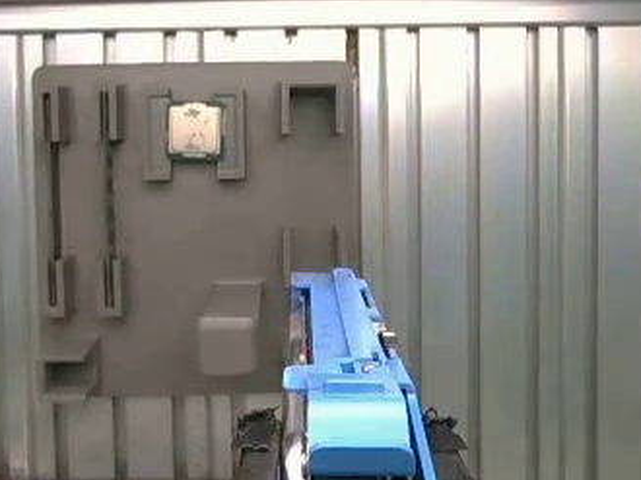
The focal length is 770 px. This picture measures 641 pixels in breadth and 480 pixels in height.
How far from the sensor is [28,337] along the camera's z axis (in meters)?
0.510

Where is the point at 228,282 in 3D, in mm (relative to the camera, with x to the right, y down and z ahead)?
(-60, 27, 499)

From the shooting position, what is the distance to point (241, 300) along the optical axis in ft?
1.454

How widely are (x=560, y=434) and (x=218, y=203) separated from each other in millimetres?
277

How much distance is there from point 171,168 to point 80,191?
61 millimetres

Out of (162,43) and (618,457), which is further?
(618,457)

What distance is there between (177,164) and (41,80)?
0.101 m

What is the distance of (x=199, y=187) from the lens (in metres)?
0.490

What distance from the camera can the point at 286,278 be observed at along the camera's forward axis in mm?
493

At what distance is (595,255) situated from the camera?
0.517 metres

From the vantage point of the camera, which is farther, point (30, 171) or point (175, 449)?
point (175, 449)

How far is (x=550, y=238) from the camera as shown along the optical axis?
514 millimetres

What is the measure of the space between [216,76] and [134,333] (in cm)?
17.4

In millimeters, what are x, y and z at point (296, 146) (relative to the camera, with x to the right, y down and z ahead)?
(-16, -60, 490)

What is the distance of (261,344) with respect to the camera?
511mm

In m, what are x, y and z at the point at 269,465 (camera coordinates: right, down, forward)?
(-0.008, 0.036, 0.129)

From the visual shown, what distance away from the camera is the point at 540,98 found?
0.501m

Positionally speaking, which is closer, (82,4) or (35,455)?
(82,4)

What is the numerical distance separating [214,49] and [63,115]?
0.104 m

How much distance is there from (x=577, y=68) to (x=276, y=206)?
21.6 cm

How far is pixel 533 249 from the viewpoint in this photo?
51.5 centimetres
